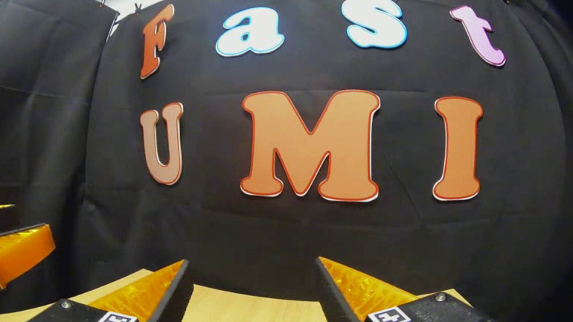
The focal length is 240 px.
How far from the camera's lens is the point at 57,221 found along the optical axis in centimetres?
62.3

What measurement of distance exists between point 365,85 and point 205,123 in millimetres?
462

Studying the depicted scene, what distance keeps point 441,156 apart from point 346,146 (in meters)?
0.261

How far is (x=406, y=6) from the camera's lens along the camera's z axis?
51.2cm

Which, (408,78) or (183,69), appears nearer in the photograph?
(408,78)

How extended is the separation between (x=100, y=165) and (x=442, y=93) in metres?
1.232

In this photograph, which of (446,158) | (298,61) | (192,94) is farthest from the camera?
(192,94)

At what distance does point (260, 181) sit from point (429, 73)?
1.856 feet

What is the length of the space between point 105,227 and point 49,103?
2.154 ft

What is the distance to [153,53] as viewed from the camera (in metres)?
0.725

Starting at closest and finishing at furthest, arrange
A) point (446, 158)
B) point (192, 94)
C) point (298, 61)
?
point (446, 158)
point (298, 61)
point (192, 94)

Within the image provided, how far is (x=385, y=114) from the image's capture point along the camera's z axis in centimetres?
54.8

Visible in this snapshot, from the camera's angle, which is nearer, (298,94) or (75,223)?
(298,94)

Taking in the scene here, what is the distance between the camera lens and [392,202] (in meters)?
0.553

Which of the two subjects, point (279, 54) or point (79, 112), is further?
point (79, 112)

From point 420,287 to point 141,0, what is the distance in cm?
178.3

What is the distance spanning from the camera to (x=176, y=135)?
695 mm

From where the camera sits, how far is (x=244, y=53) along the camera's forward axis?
63.4cm

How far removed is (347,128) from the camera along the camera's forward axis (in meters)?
0.568

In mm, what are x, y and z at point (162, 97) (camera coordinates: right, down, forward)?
(-418, -253, 714)

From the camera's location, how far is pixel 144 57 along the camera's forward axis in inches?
28.99

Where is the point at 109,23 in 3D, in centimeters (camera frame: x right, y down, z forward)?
(-86.7, -82.3, 77.5)

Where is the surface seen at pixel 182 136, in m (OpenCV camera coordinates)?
(-0.319, -0.087, 0.687)
